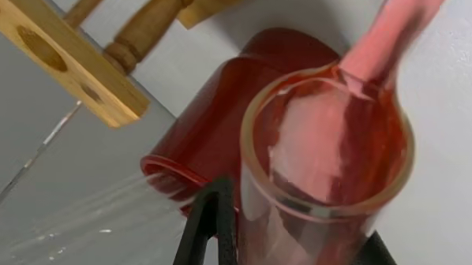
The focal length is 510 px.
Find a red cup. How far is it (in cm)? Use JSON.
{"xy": [193, 155], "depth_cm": 21.1}
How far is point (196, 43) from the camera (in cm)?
30.6
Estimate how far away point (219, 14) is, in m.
0.264
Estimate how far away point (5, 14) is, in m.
0.180
